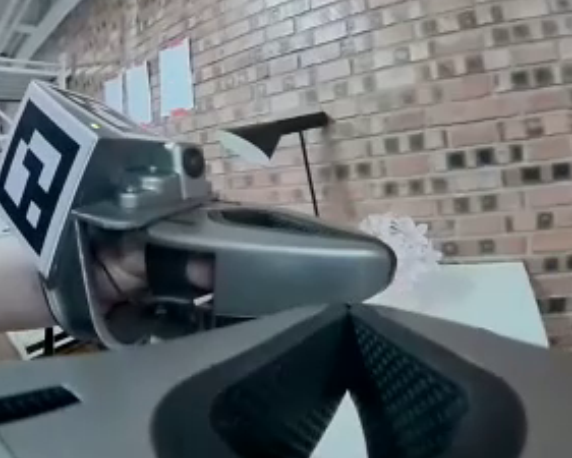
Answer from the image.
Input: the depth at the point at x=526, y=178?
Output: It's about 23.6 inches away.
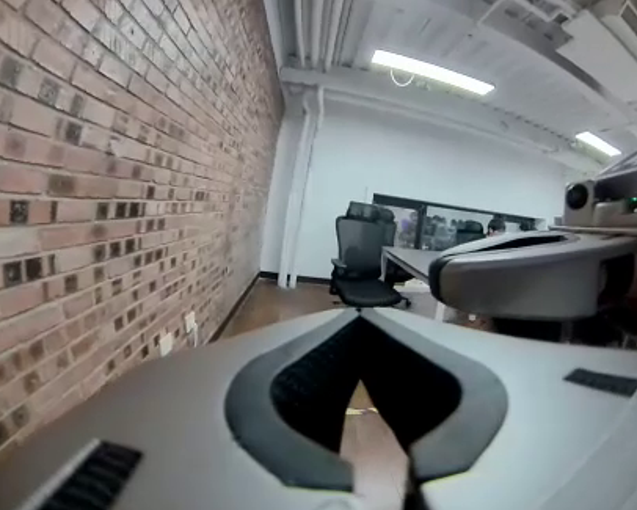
Input: the depth at the point at x=443, y=105?
Output: It's about 88.4 inches away.
